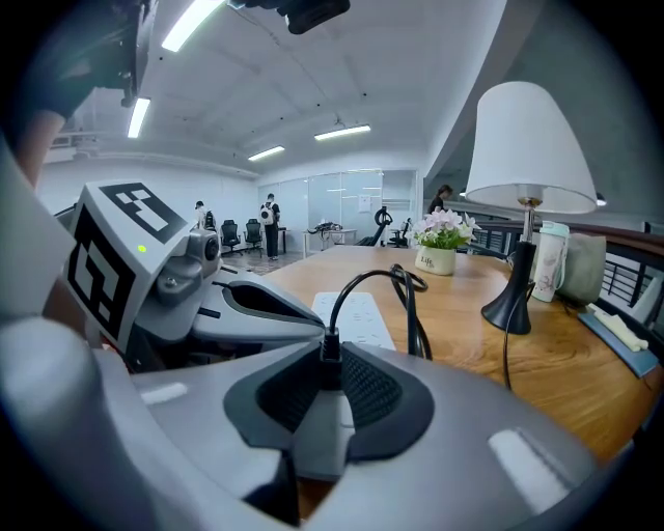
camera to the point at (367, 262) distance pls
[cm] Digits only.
55.8
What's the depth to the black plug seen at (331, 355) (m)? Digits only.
0.100
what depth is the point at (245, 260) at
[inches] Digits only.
152.2
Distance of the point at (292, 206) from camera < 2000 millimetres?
no
